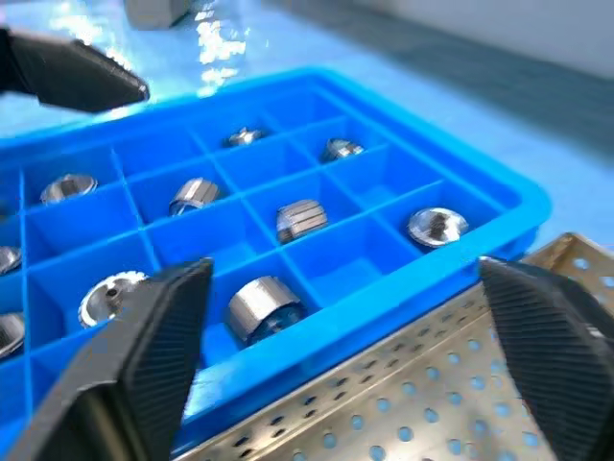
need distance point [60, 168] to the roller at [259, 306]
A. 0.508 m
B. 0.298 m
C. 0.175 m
C. 0.175 m
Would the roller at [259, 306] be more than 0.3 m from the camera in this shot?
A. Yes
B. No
B. No
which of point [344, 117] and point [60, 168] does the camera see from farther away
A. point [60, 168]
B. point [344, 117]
B. point [344, 117]
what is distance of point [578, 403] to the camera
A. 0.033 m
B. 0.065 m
B. 0.065 m
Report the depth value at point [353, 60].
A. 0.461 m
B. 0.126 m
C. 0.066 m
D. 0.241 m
A. 0.461 m
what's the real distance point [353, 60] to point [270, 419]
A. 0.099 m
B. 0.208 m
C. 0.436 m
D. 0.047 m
C. 0.436 m
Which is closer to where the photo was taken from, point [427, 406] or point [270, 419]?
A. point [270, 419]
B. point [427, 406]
A. point [270, 419]
